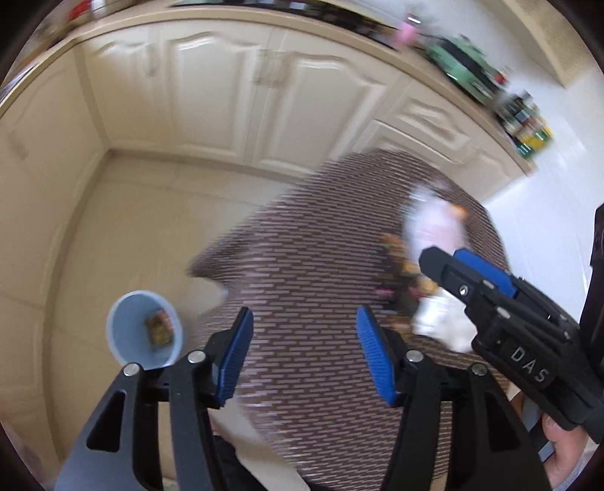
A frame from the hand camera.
- distance camera to the surface at x=177, y=372: 0.063 metres
- the surface at x=228, y=179 depth (from camera): 1.031 metres
- estimated depth of the surface at x=268, y=315: 0.209 metres
- nearer to lens (the surface at x=162, y=381 / the surface at x=319, y=287): the surface at x=162, y=381
- the surface at x=271, y=85 distance to camera: 0.604 metres
- true distance the surface at x=228, y=179 to the surface at x=319, y=287: 0.962 metres
- spatial distance the surface at x=177, y=372 to the surface at x=271, y=85: 0.798 metres
- lens-to-surface at x=344, y=105 distance: 0.662 metres
